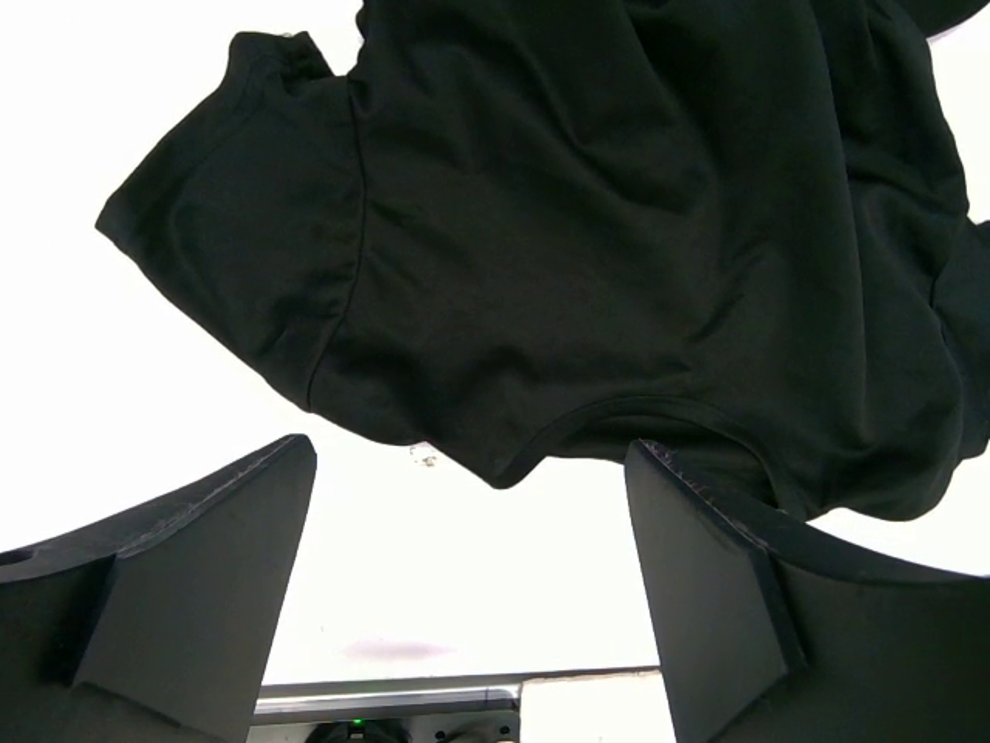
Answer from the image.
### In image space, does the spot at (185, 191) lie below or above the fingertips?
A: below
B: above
B

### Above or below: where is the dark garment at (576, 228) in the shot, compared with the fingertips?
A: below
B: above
B

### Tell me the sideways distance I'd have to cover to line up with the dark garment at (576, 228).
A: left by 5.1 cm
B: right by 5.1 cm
B

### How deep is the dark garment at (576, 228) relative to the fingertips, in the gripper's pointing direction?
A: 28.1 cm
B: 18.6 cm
B

